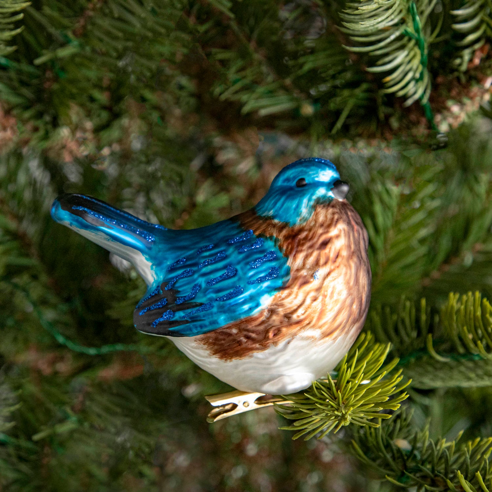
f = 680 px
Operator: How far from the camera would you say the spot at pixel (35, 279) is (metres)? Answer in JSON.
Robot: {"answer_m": 0.279}
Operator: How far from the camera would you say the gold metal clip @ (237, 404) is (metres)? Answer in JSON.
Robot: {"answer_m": 0.227}
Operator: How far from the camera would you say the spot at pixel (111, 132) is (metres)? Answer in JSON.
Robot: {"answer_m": 0.249}
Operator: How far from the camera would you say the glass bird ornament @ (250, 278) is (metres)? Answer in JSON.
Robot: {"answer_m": 0.203}
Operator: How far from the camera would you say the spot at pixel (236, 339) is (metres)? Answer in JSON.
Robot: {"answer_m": 0.205}
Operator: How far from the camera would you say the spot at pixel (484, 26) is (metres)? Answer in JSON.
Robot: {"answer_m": 0.216}
